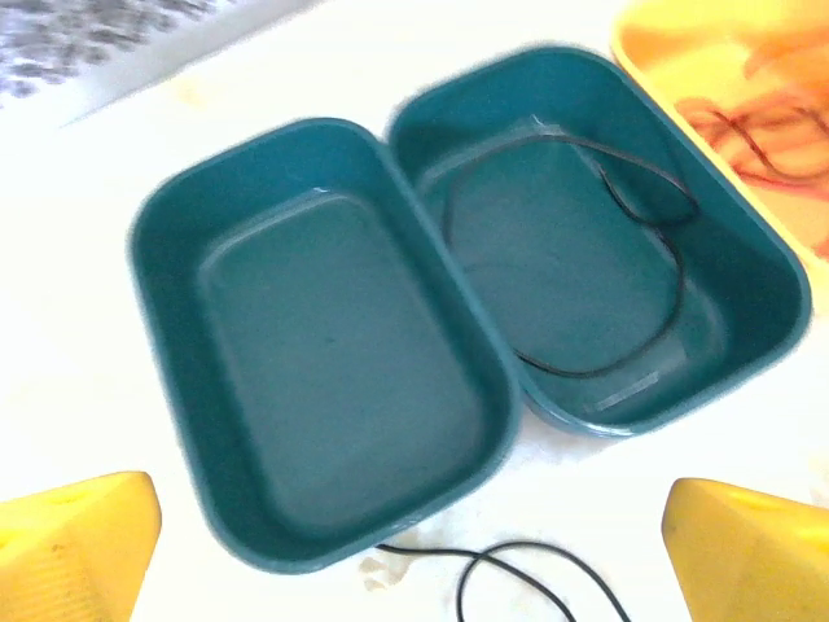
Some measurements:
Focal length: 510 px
L/R of the teal bin at pixel (637, 285) w.r.t. gripper:
Right.
the teal bin at pixel (637, 285) ahead of fingertips along the gripper's axis:
239 mm.
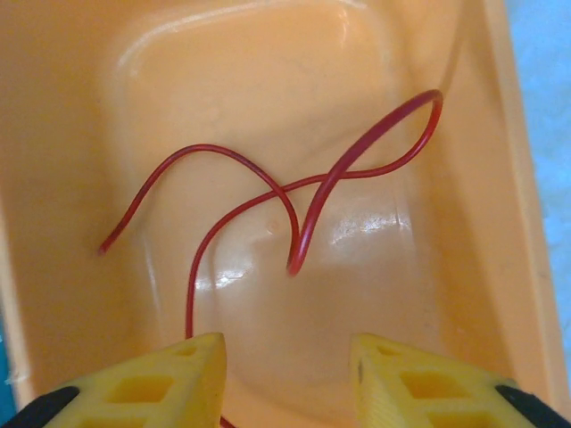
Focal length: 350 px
L/R of the orange bin at pixel (426, 259) w.r.t. gripper:
Right.
the orange bin at pixel (426, 259) ahead of fingertips along the gripper's axis:
65 mm.
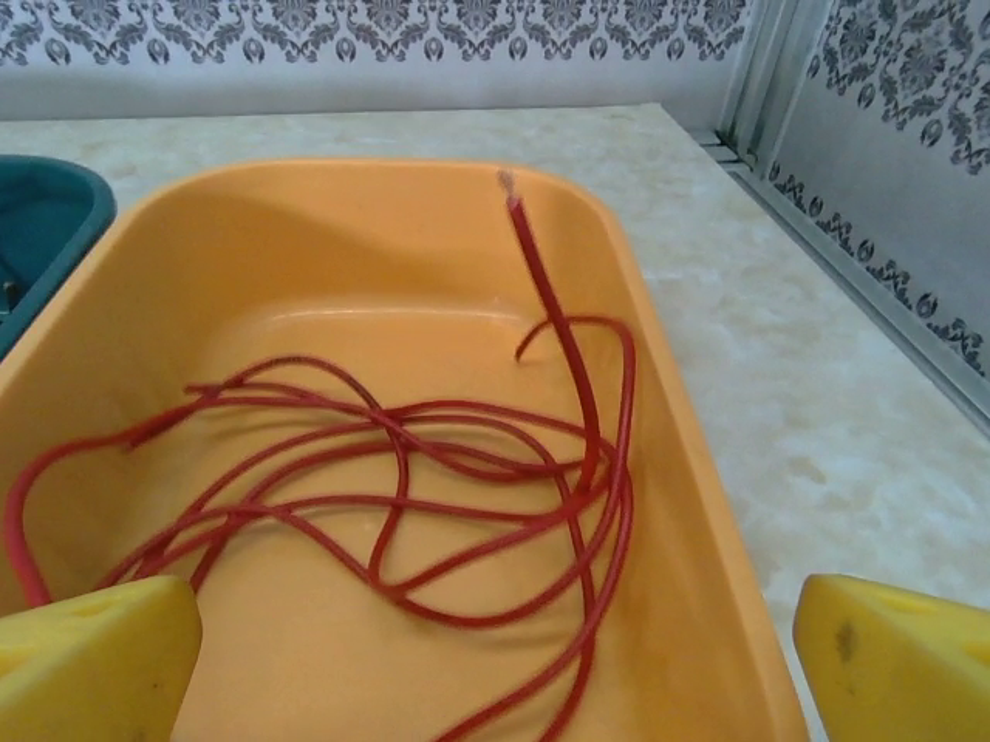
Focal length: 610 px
L/R of the teal tray at pixel (56, 204) w.r.t. gripper:
Left.
the teal tray at pixel (56, 204) ahead of fingertips along the gripper's axis:
163 mm.
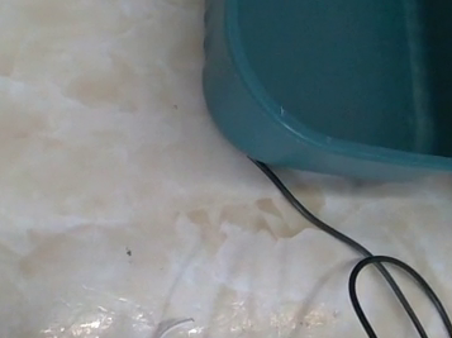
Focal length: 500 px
L/R of the teal bin at pixel (369, 51) w.r.t. gripper:
Right.
the teal bin at pixel (369, 51) ahead of fingertips along the gripper's axis:
221 mm.
